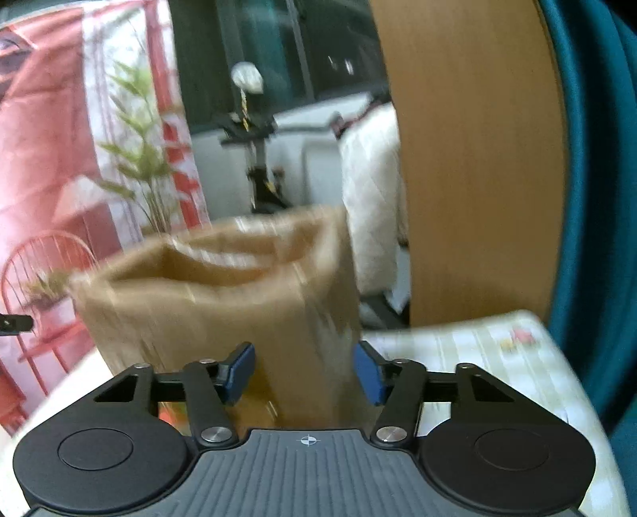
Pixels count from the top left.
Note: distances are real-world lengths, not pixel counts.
1. Based on this photo, what's the distance between the point at (297, 87) and the point at (293, 98)?
7.0 cm
2. Based on this photo, what's the distance between the point at (364, 89) and the point at (288, 35)?
61.0 cm
3. Based on this photo, what's the distance between the point at (355, 49) and the point at (57, 258)?
147.8 cm
